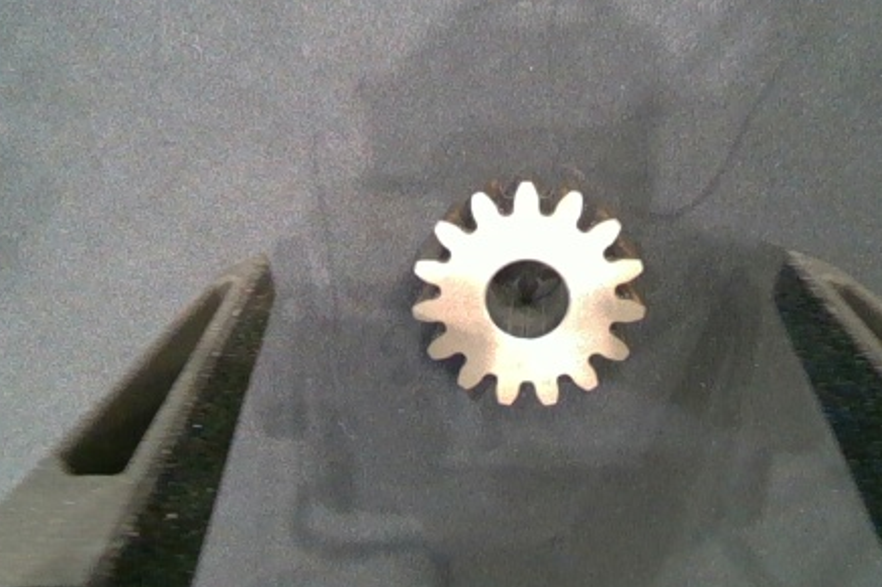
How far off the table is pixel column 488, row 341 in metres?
It's 0.018 meters up.
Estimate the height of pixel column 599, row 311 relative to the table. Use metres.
Its height is 0.017 meters.
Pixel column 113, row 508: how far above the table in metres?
It's 0.080 meters up.
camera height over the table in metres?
It's 0.138 meters up.
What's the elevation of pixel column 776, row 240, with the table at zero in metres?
It's 0.000 meters up.
